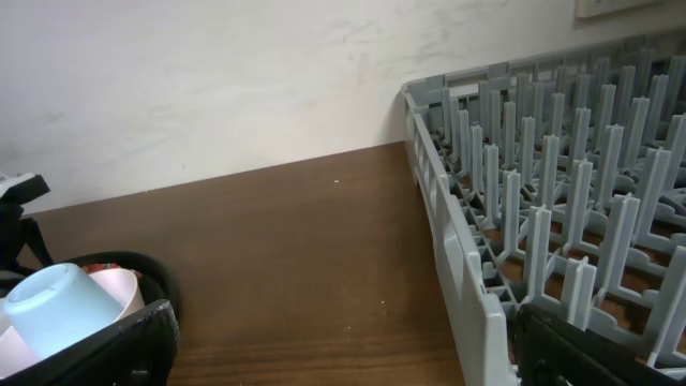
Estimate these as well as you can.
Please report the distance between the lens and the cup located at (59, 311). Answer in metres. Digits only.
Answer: 0.289
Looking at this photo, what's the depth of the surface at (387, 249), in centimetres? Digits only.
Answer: 37.4
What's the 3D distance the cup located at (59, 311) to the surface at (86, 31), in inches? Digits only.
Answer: 18.2
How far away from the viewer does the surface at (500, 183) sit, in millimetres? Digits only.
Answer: 379
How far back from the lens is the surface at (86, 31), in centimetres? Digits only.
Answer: 54.1
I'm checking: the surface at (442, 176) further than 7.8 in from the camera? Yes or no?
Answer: yes
